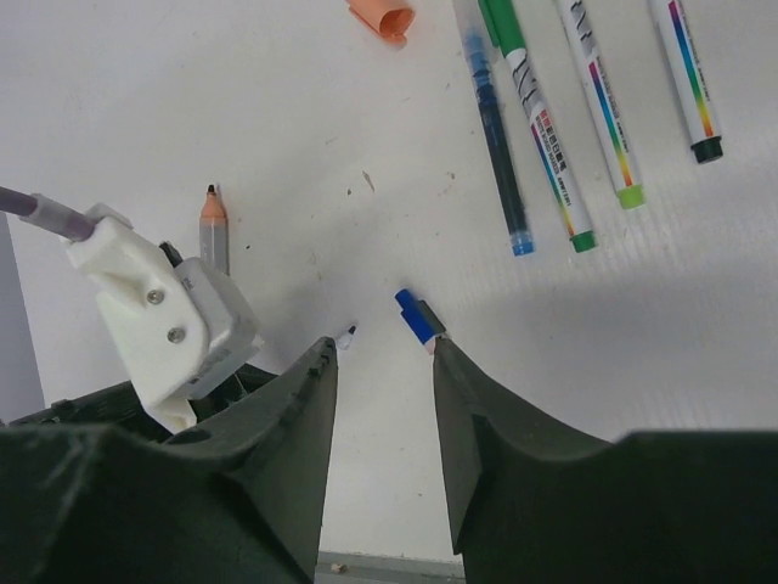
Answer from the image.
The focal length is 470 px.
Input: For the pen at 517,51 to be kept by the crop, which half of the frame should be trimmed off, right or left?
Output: left
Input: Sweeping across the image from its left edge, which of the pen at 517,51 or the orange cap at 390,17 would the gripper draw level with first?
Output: the orange cap
